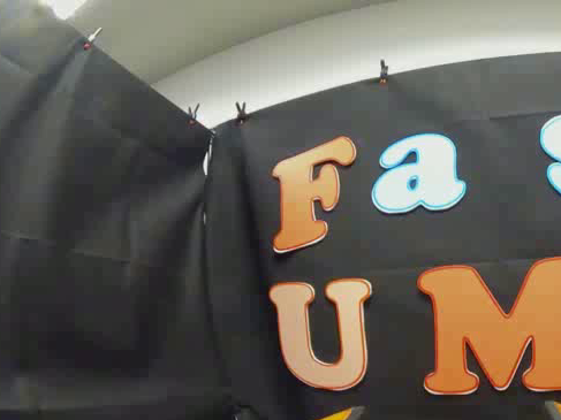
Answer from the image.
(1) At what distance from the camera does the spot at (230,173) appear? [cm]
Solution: 124.9 centimetres
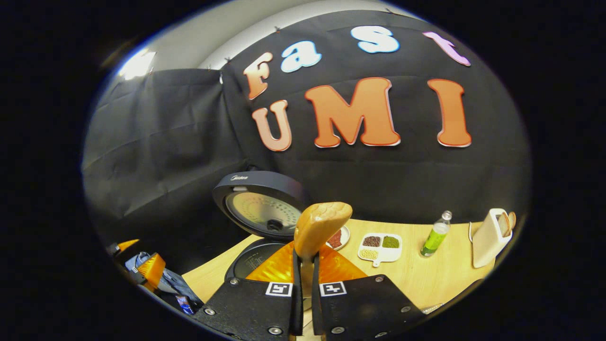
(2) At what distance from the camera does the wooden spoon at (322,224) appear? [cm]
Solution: 9.2 centimetres
